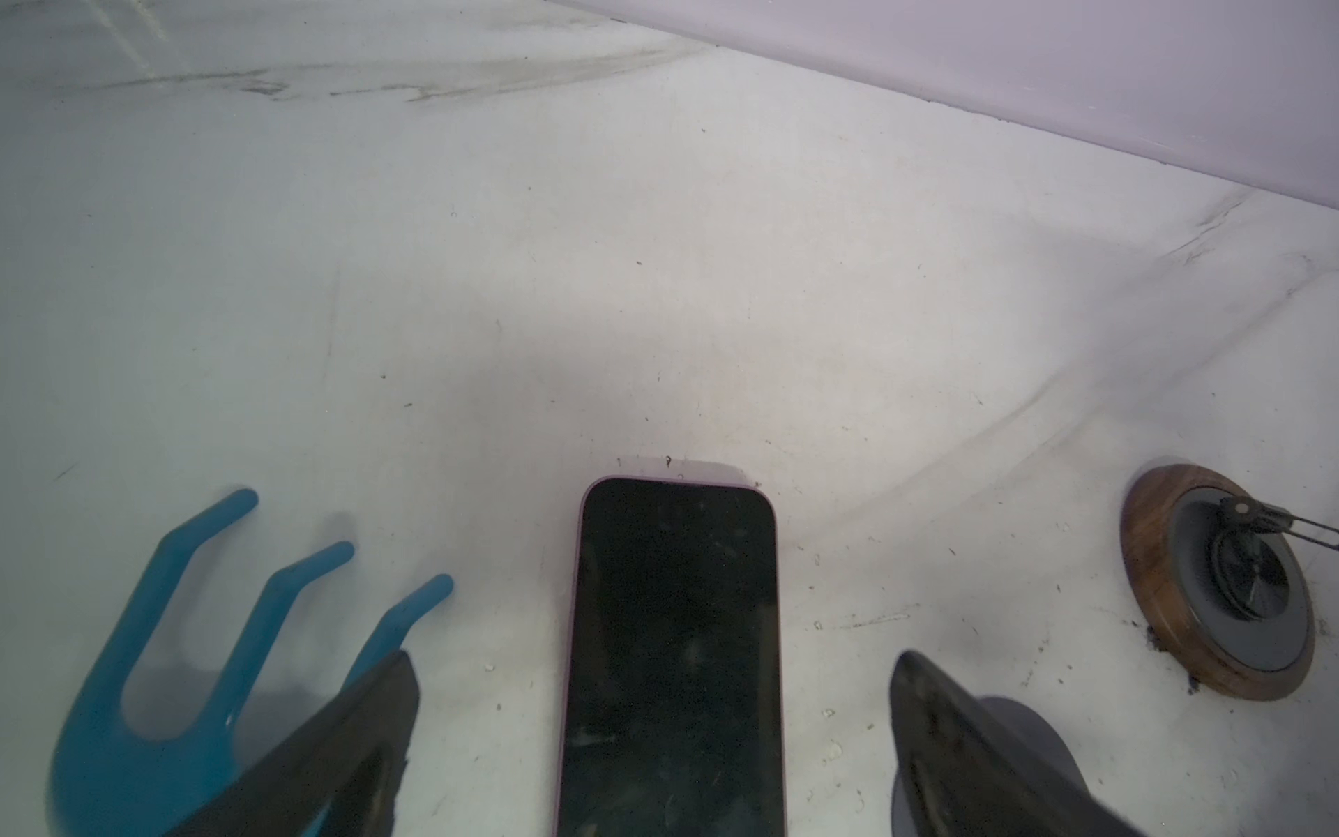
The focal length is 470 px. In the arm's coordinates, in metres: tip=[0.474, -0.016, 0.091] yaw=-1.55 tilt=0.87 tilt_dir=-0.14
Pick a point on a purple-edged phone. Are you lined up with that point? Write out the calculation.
Purple-edged phone: pixel (671, 727)
Spot straight below the gripper: (624, 655)
Offset right in the picture ≈ 0.016 m
Offset up in the picture ≈ -0.019 m
Picture right, in the arm's axes = (cos(yaw), sin(yaw)) = (cos(-1.55), sin(-1.55)) = (0.021, -1.000)
Picture up, in the arm's axes = (-sin(yaw), cos(yaw)) = (1.000, 0.021)
Move = offset right * picture right + offset up * picture up = 0.016 * (0.021, -1.000) + (-0.019) * (1.000, 0.021) = (-0.019, -0.016) m
New position = tip + move = (0.474, -0.016) + (-0.019, -0.016) = (0.455, -0.032) m
Length of the move = sqrt((-0.019)^2 + (-0.016)^2) = 0.025 m
Lined up (within 0.02 m)? 0.025 >= 0.02, so no
